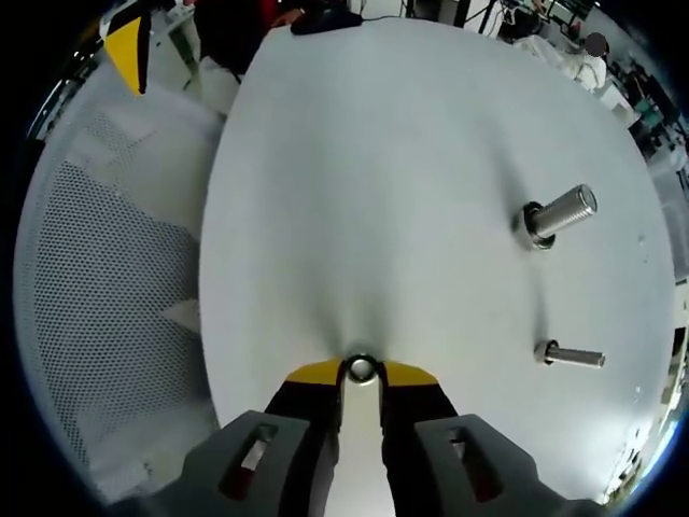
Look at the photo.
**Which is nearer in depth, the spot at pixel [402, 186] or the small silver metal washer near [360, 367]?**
That would be the small silver metal washer near [360, 367].

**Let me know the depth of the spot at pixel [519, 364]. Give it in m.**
It's 0.116 meters away.

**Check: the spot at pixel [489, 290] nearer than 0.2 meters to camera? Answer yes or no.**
Yes.

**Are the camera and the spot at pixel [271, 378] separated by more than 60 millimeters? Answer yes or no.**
Yes.

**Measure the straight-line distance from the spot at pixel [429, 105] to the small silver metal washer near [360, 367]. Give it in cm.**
Around 21.2 centimeters, point to point.

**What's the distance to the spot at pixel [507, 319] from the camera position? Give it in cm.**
I'd say 12.2 centimeters.

